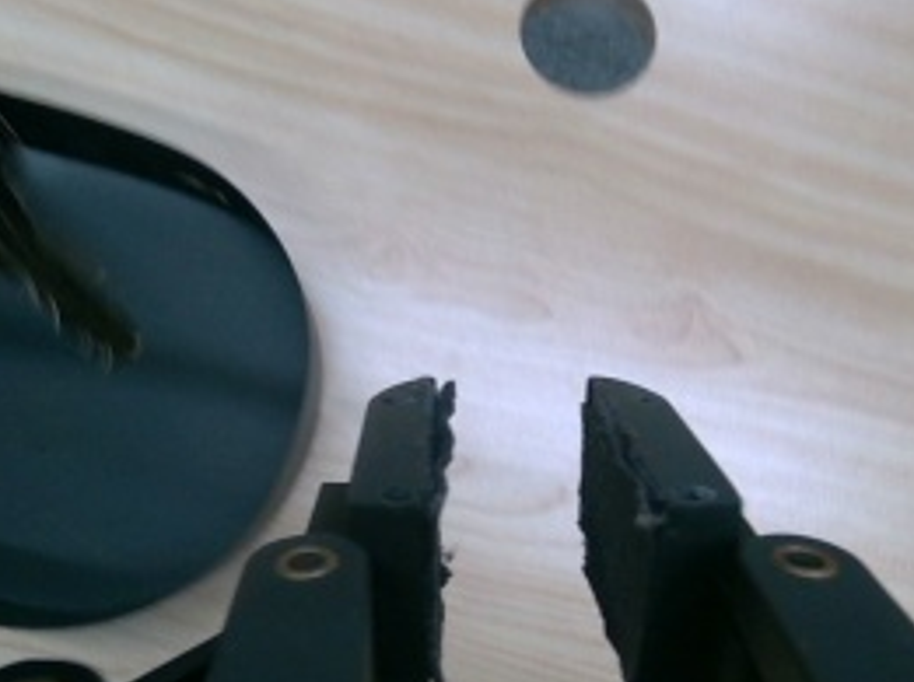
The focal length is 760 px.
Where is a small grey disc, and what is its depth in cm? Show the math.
Location: (586, 36)
Opposite edges: (520, 40), (656, 40)
Apparent span = 656 - 520 = 136 px
Real span ≈ 5.0 cm
Depth = focal length * real span / apparent span = 760 * 5.0 / 136 = 27.9 cm
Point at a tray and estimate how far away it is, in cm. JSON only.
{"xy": [64, 456], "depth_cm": 24.8}
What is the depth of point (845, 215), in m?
0.269
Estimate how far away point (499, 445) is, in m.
0.254
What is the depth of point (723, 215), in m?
0.267
